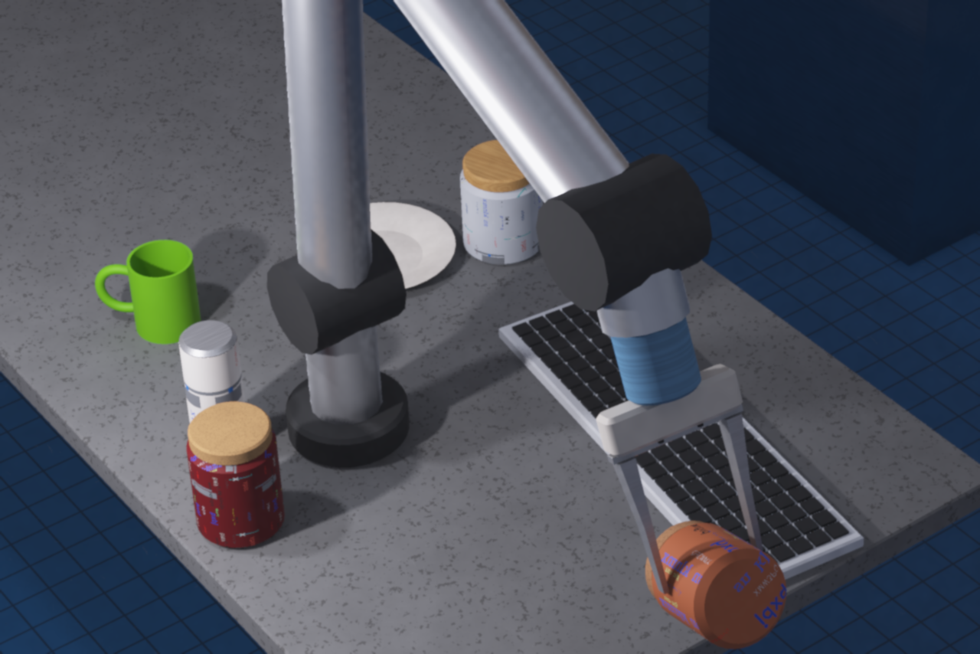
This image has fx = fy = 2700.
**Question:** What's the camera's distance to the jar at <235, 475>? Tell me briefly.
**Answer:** 2.37 meters from the camera.

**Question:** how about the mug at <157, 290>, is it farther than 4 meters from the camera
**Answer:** No.

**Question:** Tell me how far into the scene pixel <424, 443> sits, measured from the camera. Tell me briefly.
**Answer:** Close to 2.54 meters.

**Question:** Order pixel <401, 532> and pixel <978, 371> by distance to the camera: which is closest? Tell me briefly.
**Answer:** It's pixel <401, 532>.

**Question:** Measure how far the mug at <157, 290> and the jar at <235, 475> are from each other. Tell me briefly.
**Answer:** 0.32 meters or so.

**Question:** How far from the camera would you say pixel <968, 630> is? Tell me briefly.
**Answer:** Approximately 3.49 meters.

